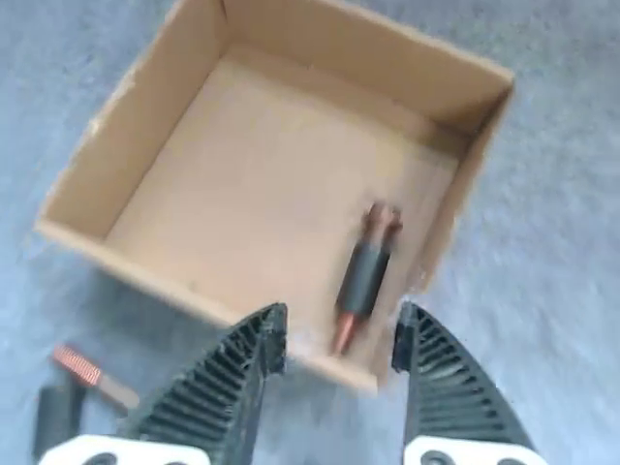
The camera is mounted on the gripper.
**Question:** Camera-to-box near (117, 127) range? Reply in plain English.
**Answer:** 194 mm or so.

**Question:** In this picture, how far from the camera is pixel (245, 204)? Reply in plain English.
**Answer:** It's roughly 227 mm from the lens.

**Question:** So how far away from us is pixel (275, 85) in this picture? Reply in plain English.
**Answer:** 243 mm or so.

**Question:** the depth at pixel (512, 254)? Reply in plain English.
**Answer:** Pixel (512, 254) sits about 222 mm away.

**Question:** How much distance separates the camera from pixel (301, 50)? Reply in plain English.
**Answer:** Roughly 234 mm from the viewpoint.

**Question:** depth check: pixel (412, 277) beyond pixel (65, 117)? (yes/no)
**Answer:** no

